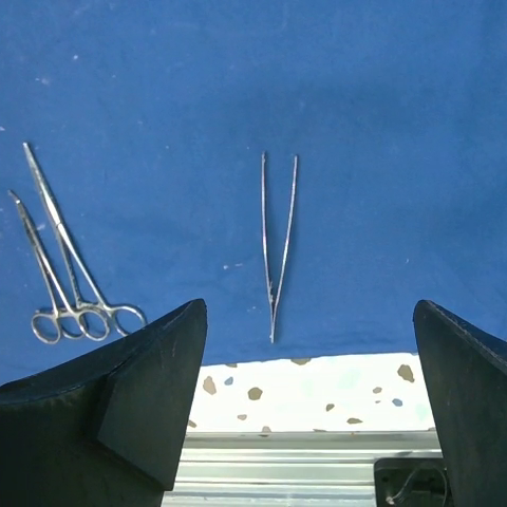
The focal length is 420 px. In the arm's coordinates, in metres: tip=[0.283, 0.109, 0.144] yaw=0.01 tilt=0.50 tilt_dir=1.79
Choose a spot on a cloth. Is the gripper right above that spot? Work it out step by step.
Cloth: at (414, 108)
Going straight down, the gripper lands at: (335, 211)
Error right in the image ≈ 0.045 m
Error up in the image ≈ 0.064 m
Image right, in the arm's axes = (cos(yaw), sin(yaw)) = (cos(0.01), sin(0.01)) = (1.000, 0.010)
Image up, in the arm's axes = (-sin(yaw), cos(yaw)) = (-0.010, 1.000)
Move = error right × image right + error up × image up = 0.045 × (1.000, 0.010) + 0.064 × (-0.010, 1.000) = (0.044, 0.064) m
New position = tip + move = (0.283, 0.109) + (0.044, 0.064) = (0.327, 0.173) m
Length of the move = √(0.044² + 0.064²) = 0.078 m
Lined up (within 0.02 m)? 0.078 ≥ 0.02, so no
